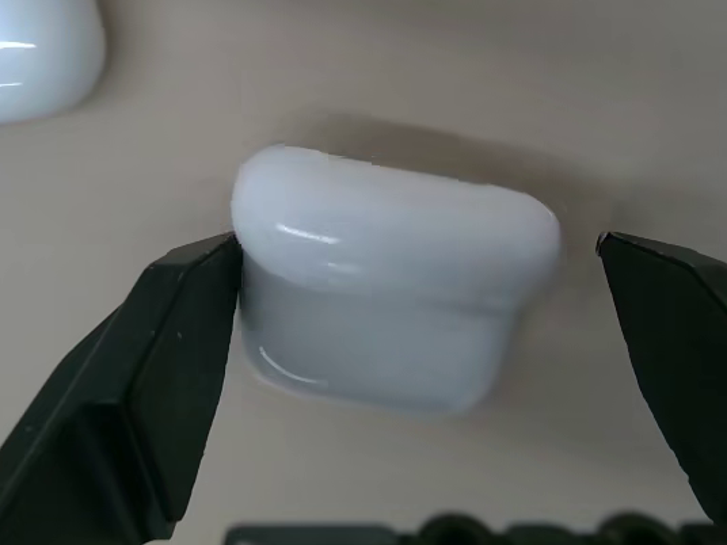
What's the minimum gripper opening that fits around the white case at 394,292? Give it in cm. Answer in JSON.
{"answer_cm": 5}
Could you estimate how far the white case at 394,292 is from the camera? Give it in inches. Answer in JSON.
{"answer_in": 3}
